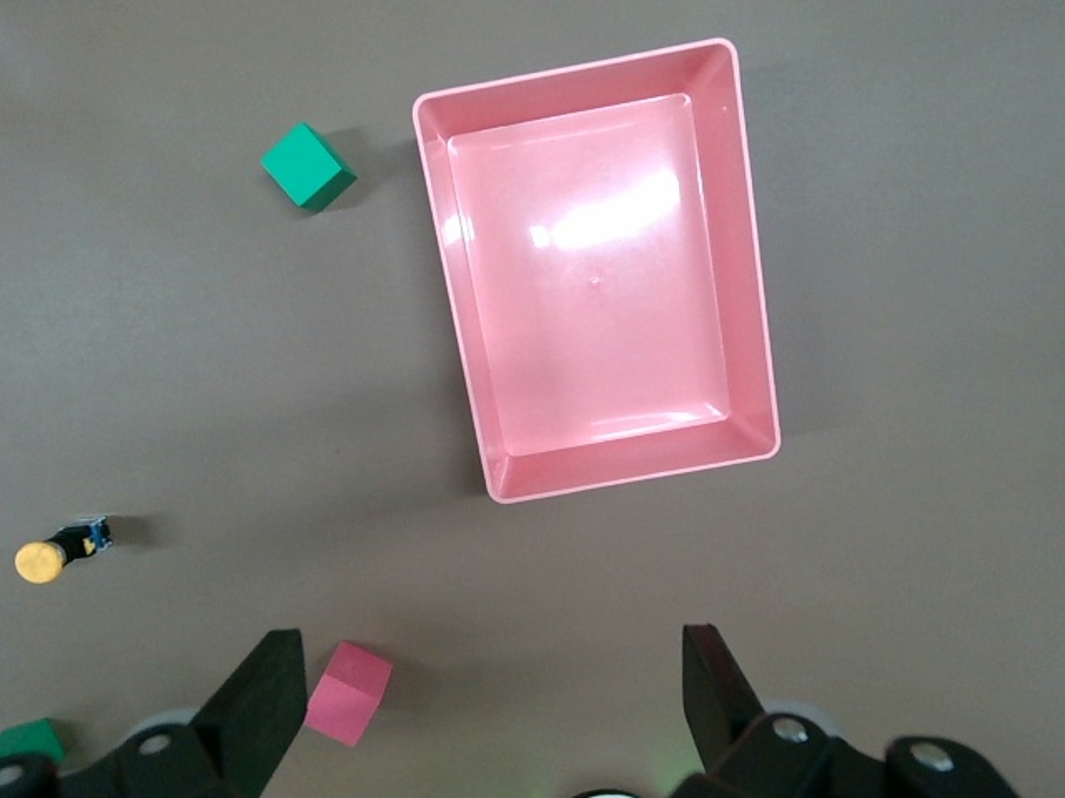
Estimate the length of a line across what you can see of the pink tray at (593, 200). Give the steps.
True span: about 32.3 cm
Edges: (571, 69), (646, 478)
Span in the image = sqrt((646 - 571)^2 + (478 - 69)^2) = 416 px
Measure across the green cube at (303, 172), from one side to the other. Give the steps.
True span: about 5.3 cm
Edges: (283, 190), (331, 148)
Span in the image = sqrt((331 - 283)^2 + (190 - 148)^2) = 64 px
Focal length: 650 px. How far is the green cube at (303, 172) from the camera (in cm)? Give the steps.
Distance = focal length * true span / span in the image = 650 * 5.3 / 64 = 53.8 cm
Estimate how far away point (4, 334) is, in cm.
60.1
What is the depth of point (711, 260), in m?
0.59
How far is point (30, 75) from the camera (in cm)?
55.8
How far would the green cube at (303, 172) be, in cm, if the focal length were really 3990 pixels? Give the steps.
Distance = focal length * true span / span in the image = 3990 * 5.3 / 64 = 330.4 cm
